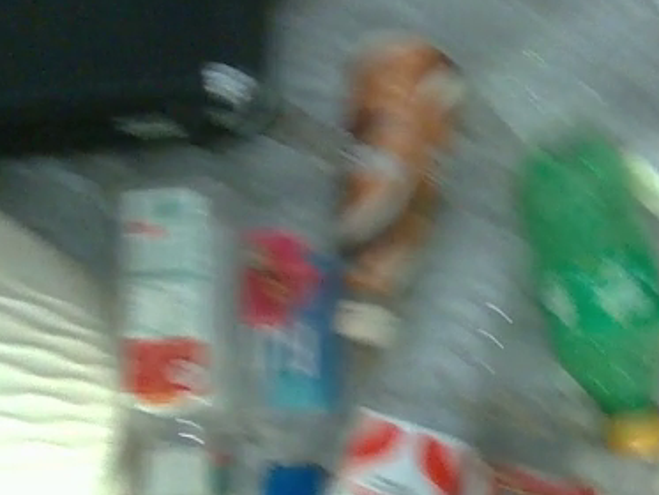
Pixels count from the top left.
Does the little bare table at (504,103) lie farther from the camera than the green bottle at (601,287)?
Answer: yes
